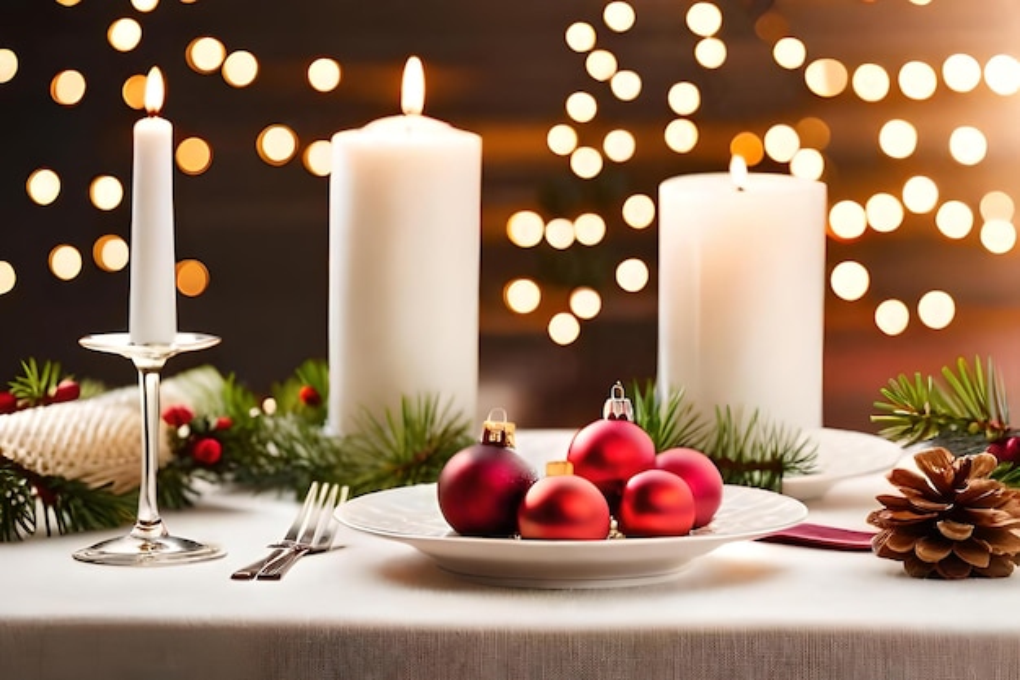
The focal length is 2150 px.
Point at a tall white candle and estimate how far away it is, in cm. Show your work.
Location: (403, 263)
Endpoints: (396, 406), (413, 57)
Size in the image = sqrt((413 - 396)**2 + (406 - 57)**2) = 349 px
Real size ~ 23.5 cm
Depth = focal length * real size / size in the image = 2150 * 23.5 / 349 = 144.8 cm
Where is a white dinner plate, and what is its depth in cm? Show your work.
Location: (562, 556)
Endpoints: (338, 517), (800, 521)
Size in the image = sqrt((800 - 338)**2 + (521 - 517)**2) = 462 px
Real size ~ 24.9 cm
Depth = focal length * real size / size in the image = 2150 * 24.9 / 462 = 115.9 cm
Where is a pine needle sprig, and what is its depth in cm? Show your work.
Location: (945, 406)
Endpoints: (872, 416), (1006, 401)
Size in the image = sqrt((1006 - 872)**2 + (416 - 401)**2) = 135 px
Real size ~ 9.1 cm
Depth = focal length * real size / size in the image = 2150 * 9.1 / 135 = 144.9 cm
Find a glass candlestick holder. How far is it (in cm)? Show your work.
Location: (149, 511)
Endpoints: (147, 565), (149, 344)
Size in the image = sqrt((149 - 147)**2 + (565 - 344)**2) = 221 px
Real size ~ 12.6 cm
Depth = focal length * real size / size in the image = 2150 * 12.6 / 221 = 122.6 cm
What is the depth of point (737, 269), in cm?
144.8
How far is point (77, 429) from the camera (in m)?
1.34
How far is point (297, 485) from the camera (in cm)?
146.5
